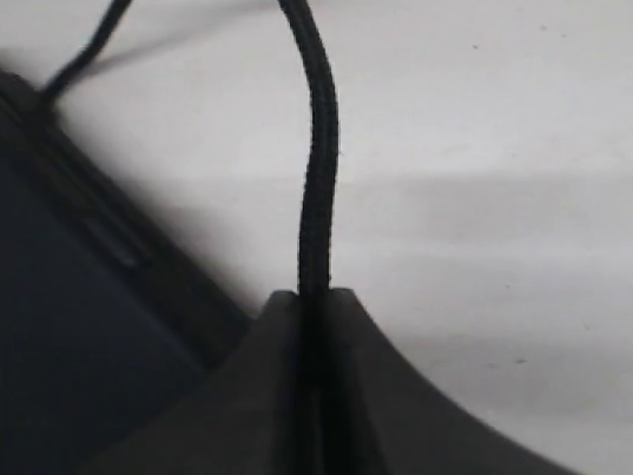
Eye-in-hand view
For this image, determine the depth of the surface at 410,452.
Maybe 6.3 centimeters.
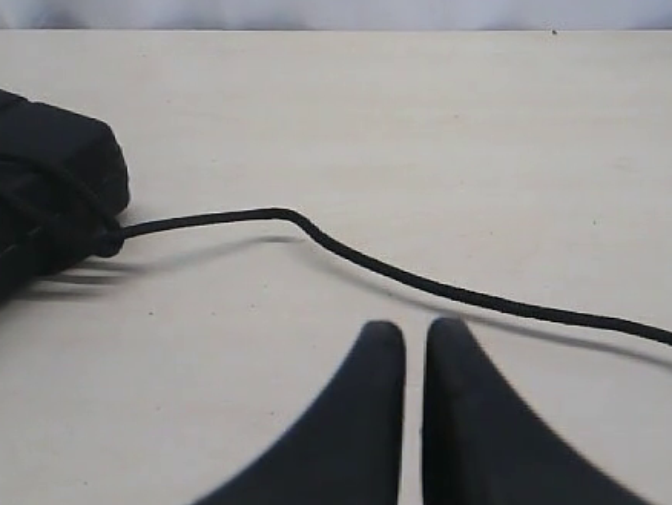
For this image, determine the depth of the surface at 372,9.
Maybe 69.8 centimeters.
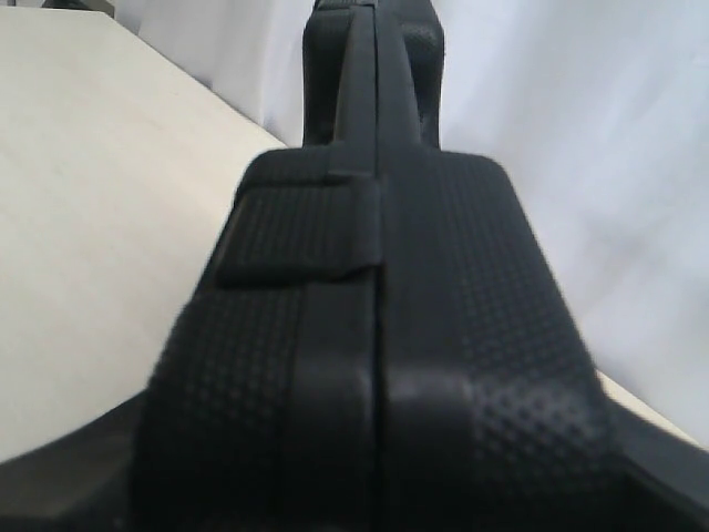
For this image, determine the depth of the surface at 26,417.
Maybe 25.8 centimeters.
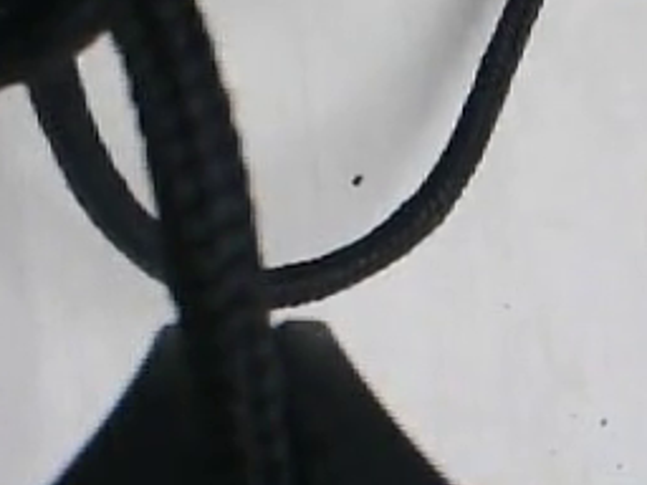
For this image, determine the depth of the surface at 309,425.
Maybe 9.6 centimeters.
